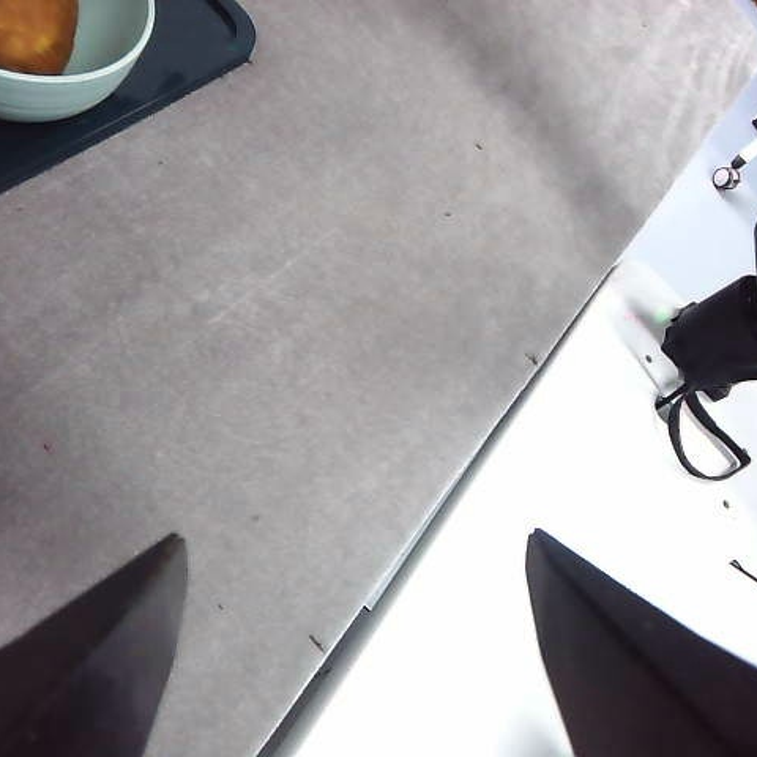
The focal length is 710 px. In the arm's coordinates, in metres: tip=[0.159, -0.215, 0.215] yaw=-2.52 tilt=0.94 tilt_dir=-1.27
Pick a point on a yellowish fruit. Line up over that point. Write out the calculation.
Yellowish fruit: pixel (8, 27)
Spot straight below the gripper: (161, 683)
Error right in the image: about -0.109 m
Error up in the image: about 0.249 m
Image right, in the arm's axes = (cos(yaw), sin(yaw)) = (cos(-2.52), sin(-2.52)) = (-0.813, -0.582)
Image up, in the arm's axes = (-sin(yaw), cos(yaw)) = (0.582, -0.813)
Move = error right * image right + error up * image up = -0.109 * (-0.813, -0.582) + 0.249 * (0.582, -0.813) = (0.234, -0.139) m
Target = tip + move = (0.159, -0.215) + (0.234, -0.139) = (0.393, -0.354) m
Length of the move = sqrt(0.234^2 + (-0.139)^2) = 0.272 m
Lined up before moving (within 0.02 m)? 0.272 >= 0.02, so no
